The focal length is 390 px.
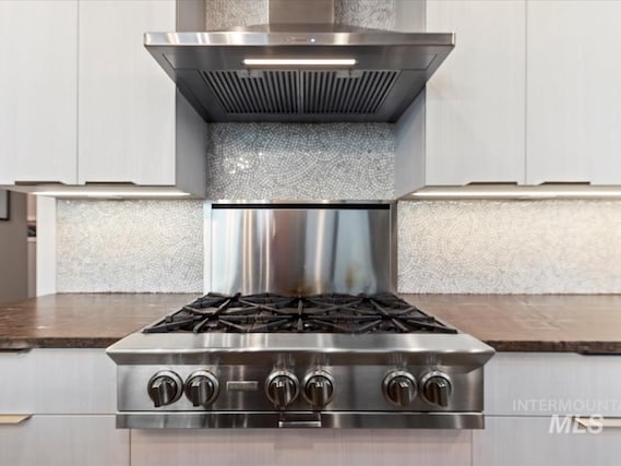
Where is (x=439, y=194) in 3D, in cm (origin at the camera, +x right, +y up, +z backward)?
(51, 15, -157)

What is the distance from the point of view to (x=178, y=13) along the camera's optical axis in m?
1.33

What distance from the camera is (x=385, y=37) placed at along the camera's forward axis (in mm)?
1101

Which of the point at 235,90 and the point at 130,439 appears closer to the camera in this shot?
the point at 130,439

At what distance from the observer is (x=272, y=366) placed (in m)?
0.94

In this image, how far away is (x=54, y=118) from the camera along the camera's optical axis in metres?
1.31

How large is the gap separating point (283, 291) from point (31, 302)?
97 cm

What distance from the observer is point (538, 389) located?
39.9 inches

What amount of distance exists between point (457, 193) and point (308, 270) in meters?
0.68

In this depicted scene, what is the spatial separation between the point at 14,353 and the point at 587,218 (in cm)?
213

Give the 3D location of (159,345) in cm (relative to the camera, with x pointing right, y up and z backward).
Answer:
(-37, -27, -94)

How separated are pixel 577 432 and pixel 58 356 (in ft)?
4.44

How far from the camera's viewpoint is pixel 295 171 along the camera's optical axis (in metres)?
1.69

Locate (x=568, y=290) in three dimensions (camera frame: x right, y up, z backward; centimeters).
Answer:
(110, -25, -170)

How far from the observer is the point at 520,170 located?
53.8 inches

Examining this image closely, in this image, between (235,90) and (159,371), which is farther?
(235,90)

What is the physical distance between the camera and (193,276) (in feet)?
5.49

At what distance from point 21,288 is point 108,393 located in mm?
3235

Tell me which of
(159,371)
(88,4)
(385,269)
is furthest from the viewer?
(385,269)

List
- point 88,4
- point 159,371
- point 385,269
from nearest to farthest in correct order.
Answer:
point 159,371, point 88,4, point 385,269

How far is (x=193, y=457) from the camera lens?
0.98 metres

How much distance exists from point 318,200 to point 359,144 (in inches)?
12.0
